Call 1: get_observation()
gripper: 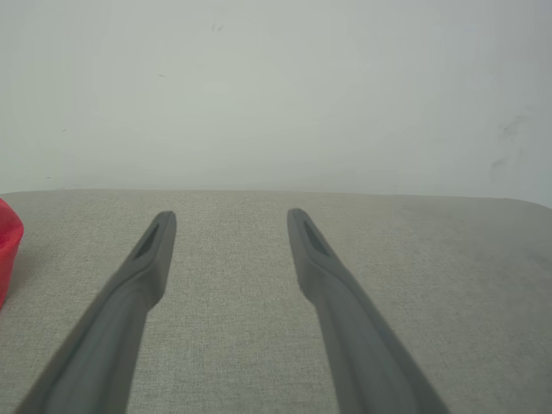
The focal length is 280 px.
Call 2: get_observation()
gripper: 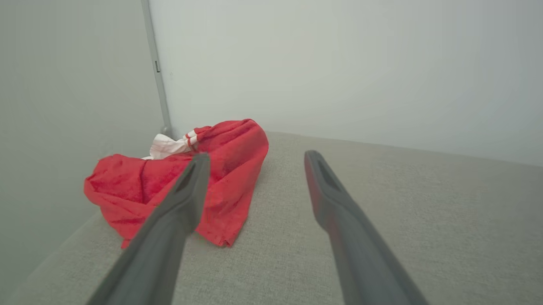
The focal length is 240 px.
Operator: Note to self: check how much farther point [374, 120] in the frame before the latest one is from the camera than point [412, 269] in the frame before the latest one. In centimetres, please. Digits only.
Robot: 30.6
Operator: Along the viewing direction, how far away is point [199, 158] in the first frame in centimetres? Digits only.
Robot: 61.1
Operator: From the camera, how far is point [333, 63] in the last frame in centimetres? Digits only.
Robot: 62.2
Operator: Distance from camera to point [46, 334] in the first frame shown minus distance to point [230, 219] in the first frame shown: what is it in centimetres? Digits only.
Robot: -17.5
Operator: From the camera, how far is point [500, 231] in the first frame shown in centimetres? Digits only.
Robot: 45.6
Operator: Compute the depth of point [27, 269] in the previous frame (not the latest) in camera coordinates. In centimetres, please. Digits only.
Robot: 25.6
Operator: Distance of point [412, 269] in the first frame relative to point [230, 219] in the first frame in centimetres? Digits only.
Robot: 22.6
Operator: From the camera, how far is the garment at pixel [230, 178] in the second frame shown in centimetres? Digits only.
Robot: 30.1
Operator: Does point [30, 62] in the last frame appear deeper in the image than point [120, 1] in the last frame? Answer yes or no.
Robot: no
